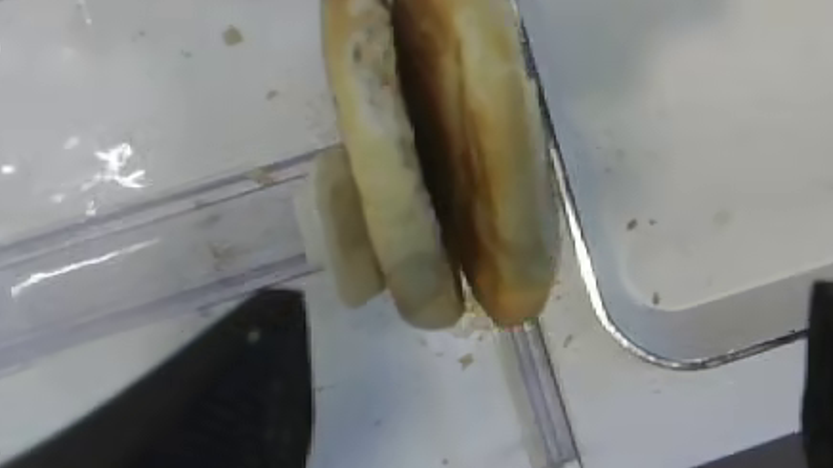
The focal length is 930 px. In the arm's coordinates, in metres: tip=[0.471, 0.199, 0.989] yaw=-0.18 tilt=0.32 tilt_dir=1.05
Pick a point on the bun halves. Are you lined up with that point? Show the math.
Bun halves: at (448, 161)
Going straight down, the gripper lands at: (518, 247)
Offset right in the picture ≈ -0.013 m
Offset up in the picture ≈ 0.015 m
Picture right, in the arm's axes = (cos(yaw), sin(yaw)) = (cos(-0.18), sin(-0.18)) = (0.984, -0.179)
Picture up, in the arm's axes = (-sin(yaw), cos(yaw)) = (0.179, 0.984)
Move = offset right × picture right + offset up × picture up = -0.013 × (0.984, -0.179) + 0.015 × (0.179, 0.984) = (-0.010, 0.017) m
Goal = tip + move = (0.471, 0.199) + (-0.010, 0.017) = (0.461, 0.216) m
Distance to move = √((-0.010)² + 0.017²) = 0.01972 m
Lined up (within 0.02 m)? 0.01972 < 0.02, so yes
